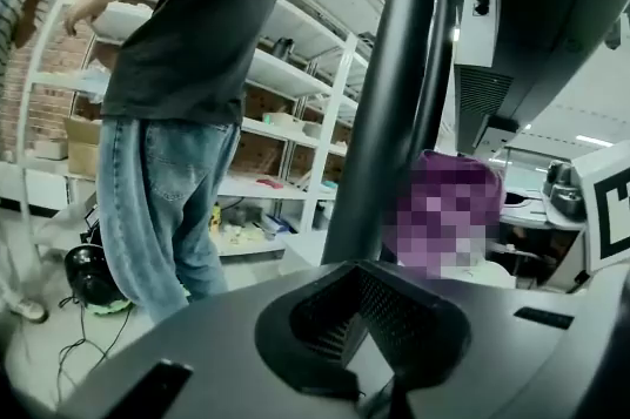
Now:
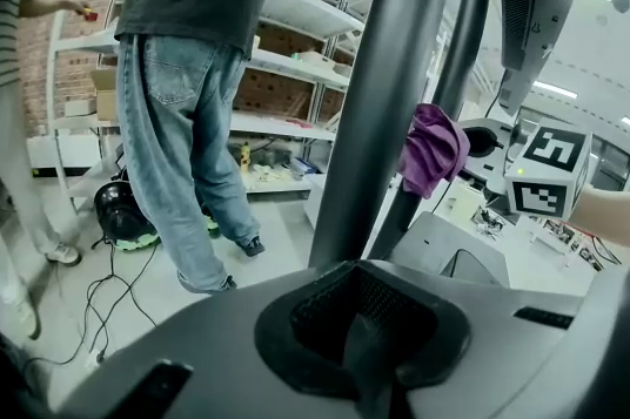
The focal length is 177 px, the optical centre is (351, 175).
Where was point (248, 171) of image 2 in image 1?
[219, 233]
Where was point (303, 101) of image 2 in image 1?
[274, 158]
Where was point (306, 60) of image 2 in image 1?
[277, 123]
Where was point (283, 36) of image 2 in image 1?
[256, 95]
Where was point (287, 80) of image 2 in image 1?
[259, 138]
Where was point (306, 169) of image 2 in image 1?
[278, 227]
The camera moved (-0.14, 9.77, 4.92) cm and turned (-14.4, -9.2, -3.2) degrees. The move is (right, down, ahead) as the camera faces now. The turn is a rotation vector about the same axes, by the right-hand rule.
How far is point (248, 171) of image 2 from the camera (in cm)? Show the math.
Same point in image 1: (219, 233)
Lens distortion: too large to triangulate
Estimated depth: about 124.0 cm
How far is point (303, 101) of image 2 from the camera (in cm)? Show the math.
Same point in image 1: (274, 158)
Lens distortion: small
Without the rotation = (274, 158) rotated by (14.4, 9.2, 3.2) degrees = (305, 110)
Disparity in y = 110 - 101 = 9 px, too small to triangulate
Estimated depth: about 168.3 cm
